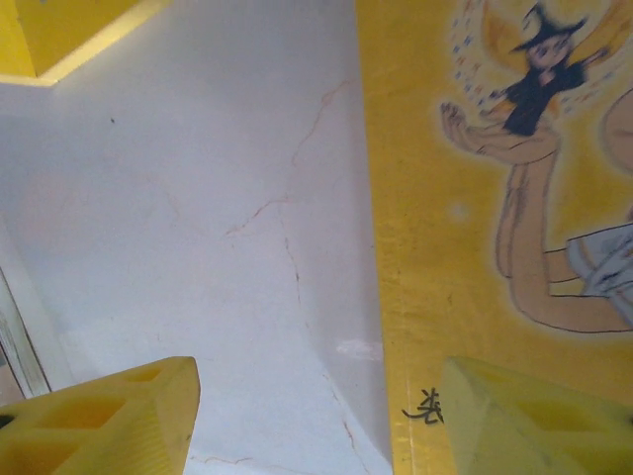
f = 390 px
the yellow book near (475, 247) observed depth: 0.12 m.
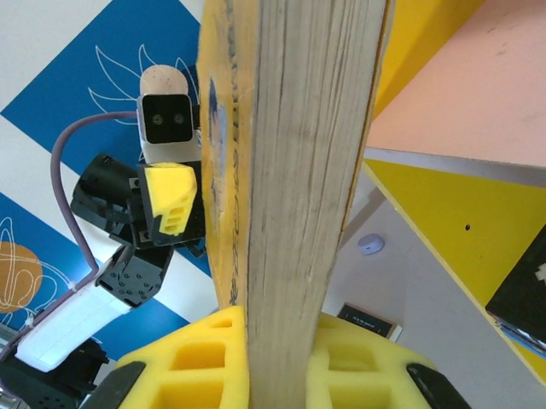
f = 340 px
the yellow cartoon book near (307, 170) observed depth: 0.06 m.
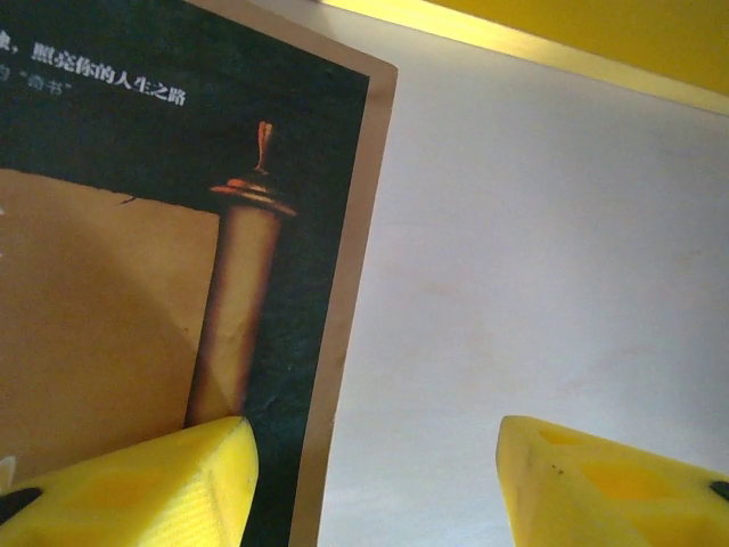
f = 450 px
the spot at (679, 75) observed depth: 0.16 m.
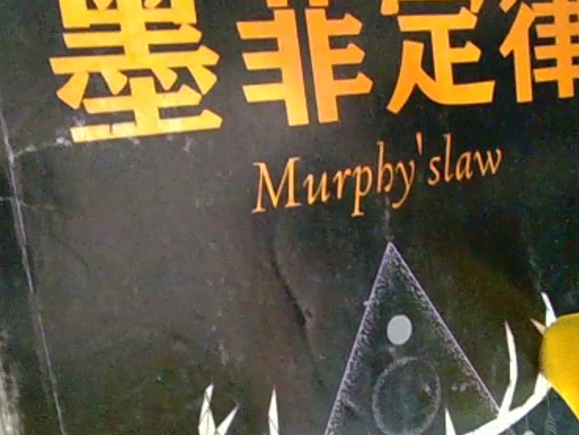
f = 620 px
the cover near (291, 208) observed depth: 0.12 m.
